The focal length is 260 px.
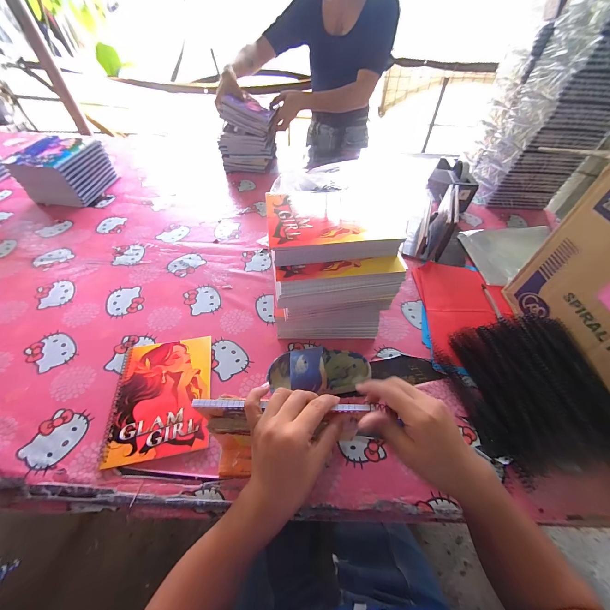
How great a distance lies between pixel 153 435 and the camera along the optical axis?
398 mm

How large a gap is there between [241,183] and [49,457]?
0.832 m

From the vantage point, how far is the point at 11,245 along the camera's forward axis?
2.200 feet

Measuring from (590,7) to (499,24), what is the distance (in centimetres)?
139.9

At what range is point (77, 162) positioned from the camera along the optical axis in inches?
29.71

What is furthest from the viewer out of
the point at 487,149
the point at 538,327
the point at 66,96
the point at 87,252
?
the point at 66,96

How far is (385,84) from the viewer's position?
4.680ft

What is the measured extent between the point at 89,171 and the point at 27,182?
0.149 m

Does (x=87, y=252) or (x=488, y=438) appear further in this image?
(x=87, y=252)

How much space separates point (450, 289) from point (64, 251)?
94.8 centimetres

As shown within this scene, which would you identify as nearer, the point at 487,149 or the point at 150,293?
the point at 150,293

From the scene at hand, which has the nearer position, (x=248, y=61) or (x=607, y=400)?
(x=607, y=400)

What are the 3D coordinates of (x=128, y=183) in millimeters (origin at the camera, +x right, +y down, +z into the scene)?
(-597, -409, 891)

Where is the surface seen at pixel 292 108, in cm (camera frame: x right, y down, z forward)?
(-4.4, -70.5, 94.6)

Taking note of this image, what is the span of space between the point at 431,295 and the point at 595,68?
0.631 metres

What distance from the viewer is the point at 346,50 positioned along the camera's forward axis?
1070 millimetres

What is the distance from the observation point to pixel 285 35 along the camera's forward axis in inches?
40.67

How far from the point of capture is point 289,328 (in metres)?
0.495

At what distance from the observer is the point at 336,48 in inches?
42.04

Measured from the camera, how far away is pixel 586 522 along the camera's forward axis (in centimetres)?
35.3

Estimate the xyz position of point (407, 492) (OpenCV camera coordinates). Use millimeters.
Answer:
(142, 261, 368)

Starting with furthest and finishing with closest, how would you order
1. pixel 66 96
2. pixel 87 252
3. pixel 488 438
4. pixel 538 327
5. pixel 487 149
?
pixel 66 96 → pixel 487 149 → pixel 87 252 → pixel 538 327 → pixel 488 438

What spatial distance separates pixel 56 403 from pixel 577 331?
0.866m
